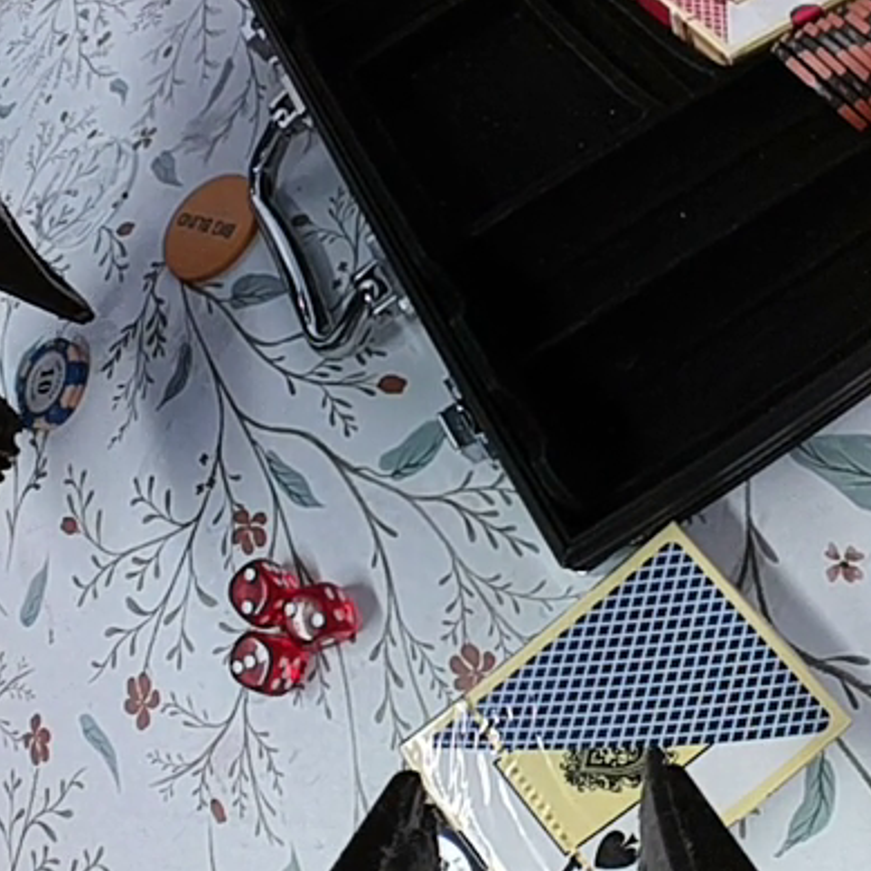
the orange disc horizontal side vs hand: left
pre-approach end effector alignment for the case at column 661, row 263: right by 3.4 cm, up by 3.9 cm
the blue-backed card deck at column 666, row 661 distance from fingertips: 8.0 cm
fingertip approach offset of the orange disc: 22.2 cm
